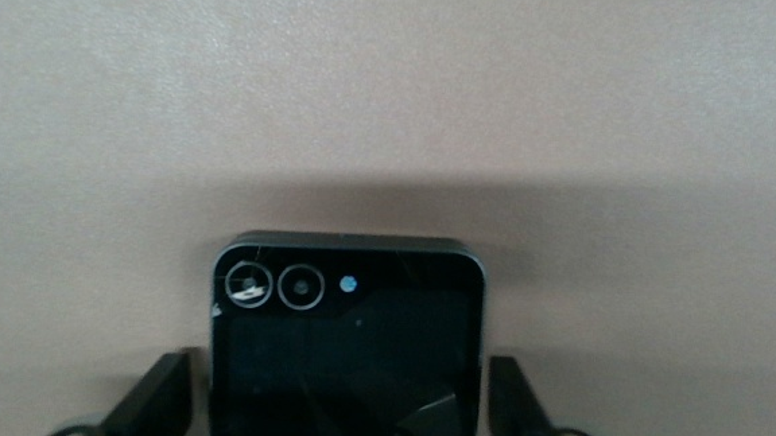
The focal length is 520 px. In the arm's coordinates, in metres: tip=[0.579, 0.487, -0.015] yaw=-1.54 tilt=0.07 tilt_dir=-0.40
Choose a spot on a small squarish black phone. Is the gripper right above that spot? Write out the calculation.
Small squarish black phone: pixel (349, 329)
Where the gripper would land: (344, 370)
Gap right in the image ≈ 0.003 m
Gap up in the image ≈ 0.022 m
Image right, in the arm's axes = (cos(yaw), sin(yaw)) = (cos(-1.54), sin(-1.54)) = (0.031, -1.000)
Image up, in the arm's axes = (-sin(yaw), cos(yaw)) = (1.000, 0.031)
Move = gap right * image right + gap up * image up = 0.003 * (0.031, -1.000) + 0.022 * (1.000, 0.031) = (0.022, -0.002) m
New position = tip + move = (0.579, 0.487) + (0.022, -0.002) = (0.601, 0.485) m
Length of the move = sqrt(0.022^2 + (-0.002)^2) = 0.022 m
Lined up (within 0.02 m)? 0.022 >= 0.02, so no
